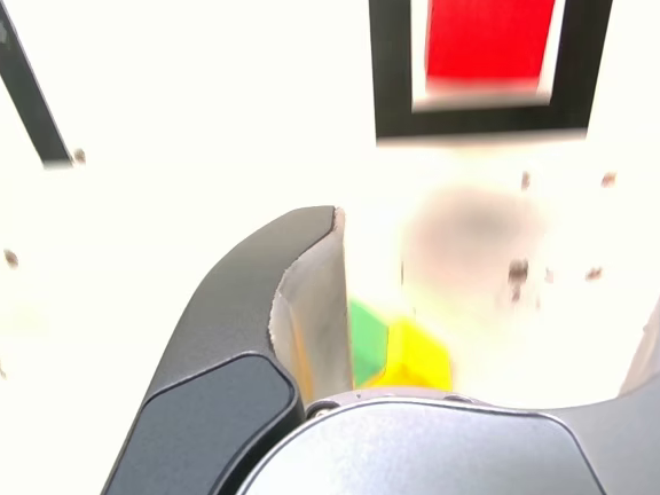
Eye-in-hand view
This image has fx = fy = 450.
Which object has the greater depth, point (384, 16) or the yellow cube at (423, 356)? the yellow cube at (423, 356)
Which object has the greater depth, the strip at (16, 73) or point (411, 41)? the strip at (16, 73)
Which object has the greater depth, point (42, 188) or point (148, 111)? point (42, 188)
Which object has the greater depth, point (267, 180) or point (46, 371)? point (46, 371)
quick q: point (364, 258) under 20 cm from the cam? no
